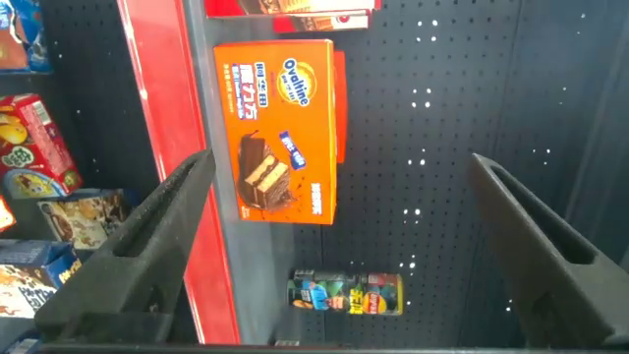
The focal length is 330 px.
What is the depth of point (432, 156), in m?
0.539
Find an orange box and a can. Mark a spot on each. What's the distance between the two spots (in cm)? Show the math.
Orange box: at (276, 73), depth ≈ 26.2 cm
Can: at (357, 294), depth ≈ 56.4 cm
Difference across the image ≈ 30.2 cm
Depth difference = 56.4 − 26.2 = 30.2 cm
Straight-line distance = √(difference across the image² + depth difference²) = √(30.2² + 30.2²) = 42.7 cm
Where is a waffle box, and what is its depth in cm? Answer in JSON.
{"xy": [37, 170], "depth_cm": 45.1}
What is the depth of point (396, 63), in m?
0.480
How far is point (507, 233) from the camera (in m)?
0.100
